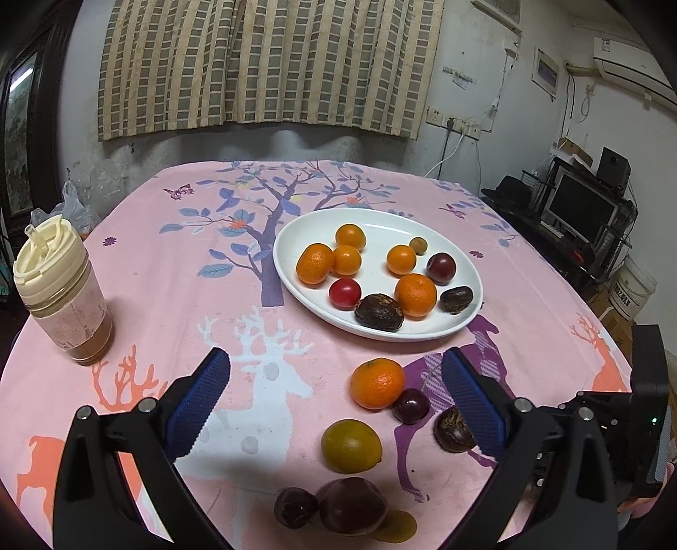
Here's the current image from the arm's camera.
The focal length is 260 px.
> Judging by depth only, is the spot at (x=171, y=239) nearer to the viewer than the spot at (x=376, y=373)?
No
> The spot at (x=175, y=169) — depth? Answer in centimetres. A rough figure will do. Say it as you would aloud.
Fifty-three centimetres
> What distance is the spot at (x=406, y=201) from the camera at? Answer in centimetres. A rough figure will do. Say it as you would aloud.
Fifty-six centimetres
